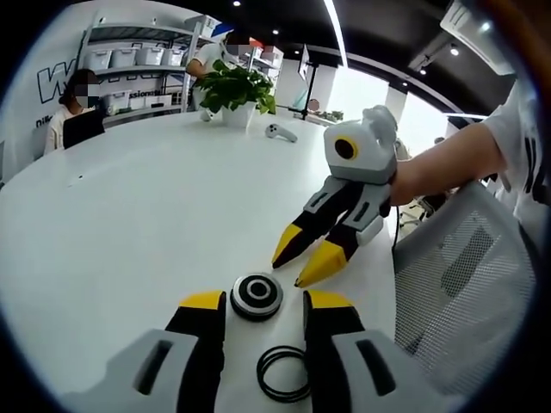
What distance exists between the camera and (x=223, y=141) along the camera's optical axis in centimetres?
53.4

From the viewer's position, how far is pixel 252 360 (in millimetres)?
102

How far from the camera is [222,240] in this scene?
0.666ft

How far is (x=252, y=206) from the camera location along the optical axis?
273mm

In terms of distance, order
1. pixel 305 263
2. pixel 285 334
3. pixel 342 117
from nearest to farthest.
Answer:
pixel 285 334, pixel 305 263, pixel 342 117

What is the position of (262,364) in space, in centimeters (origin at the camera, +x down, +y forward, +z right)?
(11.7, 10.0, -0.7)

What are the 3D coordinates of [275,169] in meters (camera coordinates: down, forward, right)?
(-0.088, 0.407, 0.007)

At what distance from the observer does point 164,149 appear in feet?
1.34

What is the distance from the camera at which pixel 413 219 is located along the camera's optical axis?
2.11m

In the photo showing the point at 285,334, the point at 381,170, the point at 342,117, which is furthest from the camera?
the point at 342,117

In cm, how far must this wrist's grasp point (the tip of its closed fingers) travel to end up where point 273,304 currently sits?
2.5

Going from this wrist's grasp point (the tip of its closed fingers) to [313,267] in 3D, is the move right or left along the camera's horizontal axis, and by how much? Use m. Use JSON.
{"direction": "right", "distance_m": 0.032}

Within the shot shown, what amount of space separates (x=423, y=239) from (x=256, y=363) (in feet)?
0.92

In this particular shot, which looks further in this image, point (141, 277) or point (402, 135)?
point (402, 135)

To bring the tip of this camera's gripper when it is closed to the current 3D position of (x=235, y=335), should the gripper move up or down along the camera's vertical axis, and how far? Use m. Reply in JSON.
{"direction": "down", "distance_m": 0.043}

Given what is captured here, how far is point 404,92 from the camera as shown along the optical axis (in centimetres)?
332.8

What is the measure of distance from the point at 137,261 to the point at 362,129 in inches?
10.41

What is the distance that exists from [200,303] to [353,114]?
5504mm

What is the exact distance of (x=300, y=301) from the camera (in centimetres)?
15.7

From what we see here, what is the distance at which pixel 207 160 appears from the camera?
0.39 meters

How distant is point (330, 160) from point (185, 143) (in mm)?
445

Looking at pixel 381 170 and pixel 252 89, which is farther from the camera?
pixel 252 89

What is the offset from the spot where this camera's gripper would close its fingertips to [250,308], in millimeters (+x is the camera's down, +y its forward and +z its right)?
(18, 9, -20)

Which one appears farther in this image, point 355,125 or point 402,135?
point 402,135

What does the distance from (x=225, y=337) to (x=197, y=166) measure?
0.33 meters

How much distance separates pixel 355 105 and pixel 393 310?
5.46 m

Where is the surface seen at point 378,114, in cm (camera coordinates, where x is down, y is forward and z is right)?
(-9.5, 14.3, 10.8)
